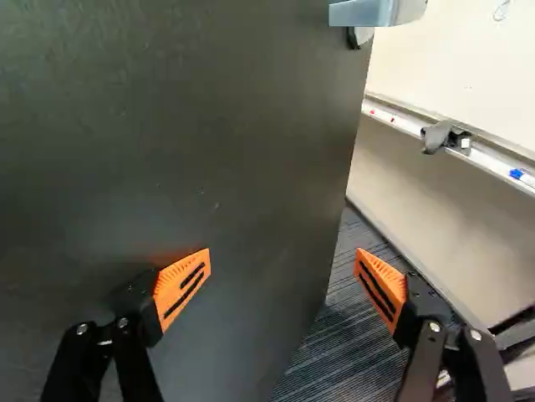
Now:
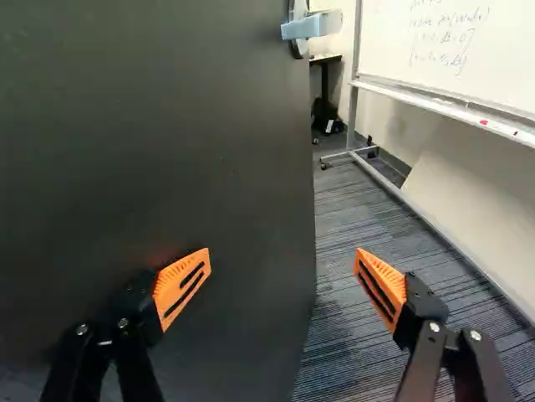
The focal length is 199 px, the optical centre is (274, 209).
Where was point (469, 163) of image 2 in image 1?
[375, 147]
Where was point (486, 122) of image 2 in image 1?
[374, 112]
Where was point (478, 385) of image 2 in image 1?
on the gripper
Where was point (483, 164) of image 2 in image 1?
[384, 147]
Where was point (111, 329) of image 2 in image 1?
on the gripper
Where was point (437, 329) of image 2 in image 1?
on the gripper
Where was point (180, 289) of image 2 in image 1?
on the gripper
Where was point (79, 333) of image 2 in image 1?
on the gripper
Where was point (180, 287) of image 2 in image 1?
on the gripper
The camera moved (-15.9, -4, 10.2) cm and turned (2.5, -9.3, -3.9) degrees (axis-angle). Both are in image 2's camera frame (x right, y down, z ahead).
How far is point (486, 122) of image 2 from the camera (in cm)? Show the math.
In image 1: (374, 112)
Lens distortion: too large to triangulate
Depth by eye ≈ 67.1 cm
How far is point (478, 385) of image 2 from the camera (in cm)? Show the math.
In image 1: it moves with the camera, so can't triangulate
Depth by eye ≈ 7.6 cm
